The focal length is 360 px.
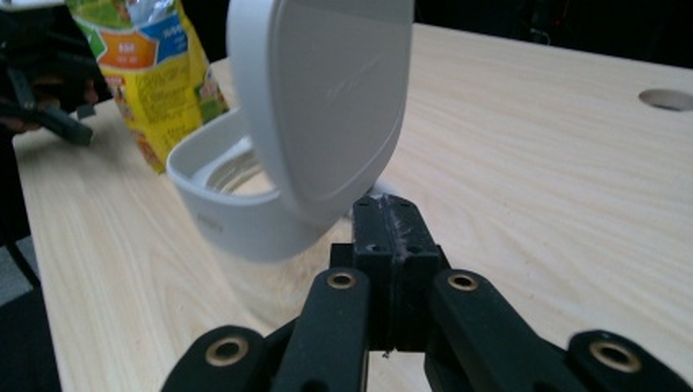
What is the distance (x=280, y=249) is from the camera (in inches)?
5.97

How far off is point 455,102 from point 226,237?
314 mm

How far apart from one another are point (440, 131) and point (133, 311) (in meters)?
0.291

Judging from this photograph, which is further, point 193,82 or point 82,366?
point 193,82

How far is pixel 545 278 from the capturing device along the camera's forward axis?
0.689 feet

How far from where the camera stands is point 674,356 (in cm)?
17.0

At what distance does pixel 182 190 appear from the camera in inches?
5.81

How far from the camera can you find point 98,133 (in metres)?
0.431

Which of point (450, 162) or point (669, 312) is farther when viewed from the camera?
point (450, 162)

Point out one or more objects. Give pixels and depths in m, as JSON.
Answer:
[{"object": "pouch", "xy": [141, 67], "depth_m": 0.268}]

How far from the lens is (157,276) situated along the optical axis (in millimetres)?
246

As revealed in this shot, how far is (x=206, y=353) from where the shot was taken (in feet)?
0.180

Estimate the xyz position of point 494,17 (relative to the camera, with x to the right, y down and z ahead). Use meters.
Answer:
(0.572, -0.691, 1.350)

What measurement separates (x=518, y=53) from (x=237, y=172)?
1.434 ft

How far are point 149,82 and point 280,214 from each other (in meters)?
0.208

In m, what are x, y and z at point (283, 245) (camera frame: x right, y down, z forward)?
(-0.026, 0.021, 0.151)

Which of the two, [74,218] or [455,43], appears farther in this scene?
[455,43]

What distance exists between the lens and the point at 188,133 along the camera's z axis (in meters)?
0.307
